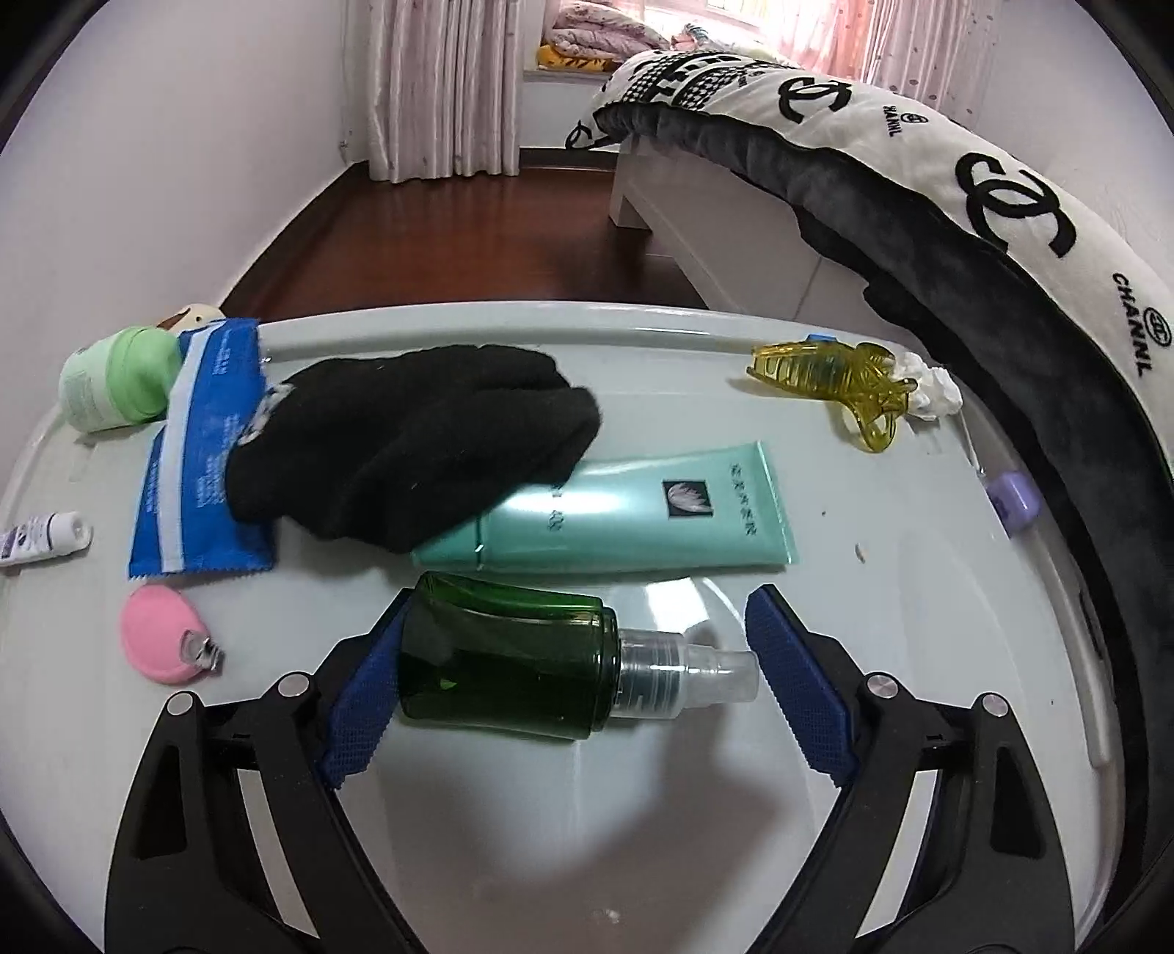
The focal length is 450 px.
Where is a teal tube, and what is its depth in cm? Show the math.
Pixel: (632, 514)
Opposite edges: (594, 463), (607, 575)
Span in pixels = sqrt((607 - 594)^2 + (575 - 463)^2) = 113 px
Real span ≈ 3.1 cm
Distance from the camera = focal length * real span / span in pixels = 450 * 3.1 / 113 = 12.3 cm
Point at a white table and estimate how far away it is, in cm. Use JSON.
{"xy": [588, 845], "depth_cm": 8.5}
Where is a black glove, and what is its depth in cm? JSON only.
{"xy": [425, 439], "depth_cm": 10.4}
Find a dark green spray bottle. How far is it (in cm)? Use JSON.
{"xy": [506, 668], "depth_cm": 8.9}
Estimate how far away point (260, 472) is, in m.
0.10
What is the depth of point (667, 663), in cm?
9.5
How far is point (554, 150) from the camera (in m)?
1.48
